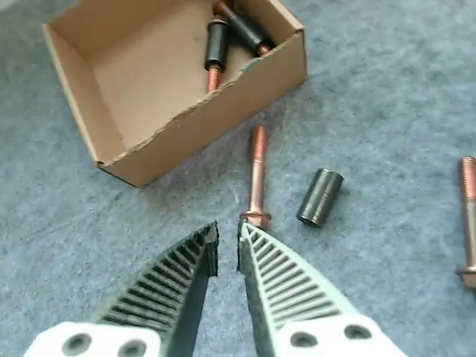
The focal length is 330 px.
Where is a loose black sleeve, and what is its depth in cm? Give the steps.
Pixel: (320, 196)
Opposite edges: (308, 224), (333, 171)
Size in the image = √((333 - 308)² + (224 - 171)²) = 59 px
Physical size ≈ 3.5 cm
Depth = focal length · physical size / size in the image = 330 · 3.5 / 59 = 19.6 cm
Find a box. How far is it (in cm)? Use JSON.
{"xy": [179, 97], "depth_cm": 26.7}
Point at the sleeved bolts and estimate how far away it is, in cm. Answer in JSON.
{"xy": [217, 46], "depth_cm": 25.3}
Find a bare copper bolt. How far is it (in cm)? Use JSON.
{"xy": [258, 171], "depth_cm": 22.0}
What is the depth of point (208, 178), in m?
0.238
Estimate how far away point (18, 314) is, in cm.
24.6
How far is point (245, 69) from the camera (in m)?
0.199
